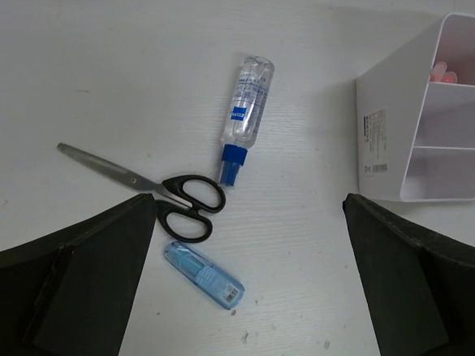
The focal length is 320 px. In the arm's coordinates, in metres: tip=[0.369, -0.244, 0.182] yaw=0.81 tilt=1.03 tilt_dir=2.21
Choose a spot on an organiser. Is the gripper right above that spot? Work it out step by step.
Organiser: at (446, 148)
Where the gripper would land: (211, 202)
Error right in the picture ~ 0.197 m
Error up in the picture ~ 0.045 m
Picture right, in the arm's axes = (cos(yaw), sin(yaw)) = (cos(0.81), sin(0.81)) = (0.689, 0.724)
Picture up, in the arm's axes = (-sin(yaw), cos(yaw)) = (-0.724, 0.689)
Move = error right * picture right + error up * picture up = 0.197 * (0.689, 0.724) + 0.045 * (-0.724, 0.689) = (0.103, 0.174) m
Goal = tip + move = (0.369, -0.244) + (0.103, 0.174) = (0.472, -0.070) m
Length of the move = sqrt(0.103**2 + 0.174**2) = 0.202 m
Lined up (within 0.02 m)? 0.202 >= 0.02, so no
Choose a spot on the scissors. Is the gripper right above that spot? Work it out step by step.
Scissors: at (170, 188)
Where the gripper would land: (211, 202)
Error right in the picture ~ -0.039 m
Error up in the picture ~ 0.013 m
Picture right, in the arm's axes = (cos(yaw), sin(yaw)) = (cos(0.81), sin(0.81)) = (0.689, 0.724)
Picture up, in the arm's axes = (-sin(yaw), cos(yaw)) = (-0.724, 0.689)
Move = error right * picture right + error up * picture up = -0.039 * (0.689, 0.724) + 0.013 * (-0.724, 0.689) = (-0.036, -0.019) m
Goal = tip + move = (0.369, -0.244) + (-0.036, -0.019) = (0.333, -0.263) m
Length of the move = sqrt((-0.036)**2 + (-0.019)**2) = 0.041 m
Lined up (within 0.02 m)? 0.041 >= 0.02, so no
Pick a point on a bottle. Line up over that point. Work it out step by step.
Bottle: at (246, 111)
Where the gripper would land: (211, 202)
Error right in the picture ~ 0.029 m
Error up in the picture ~ 0.084 m
Picture right, in the arm's axes = (cos(yaw), sin(yaw)) = (cos(0.81), sin(0.81)) = (0.689, 0.724)
Picture up, in the arm's axes = (-sin(yaw), cos(yaw)) = (-0.724, 0.689)
Move = error right * picture right + error up * picture up = 0.029 * (0.689, 0.724) + 0.084 * (-0.724, 0.689) = (-0.041, 0.079) m
Goal = tip + move = (0.369, -0.244) + (-0.041, 0.079) = (0.328, -0.165) m
Length of the move = sqrt((-0.041)**2 + 0.079**2) = 0.089 m
Lined up already (within 0.02 m)? 0.089 >= 0.02, so no
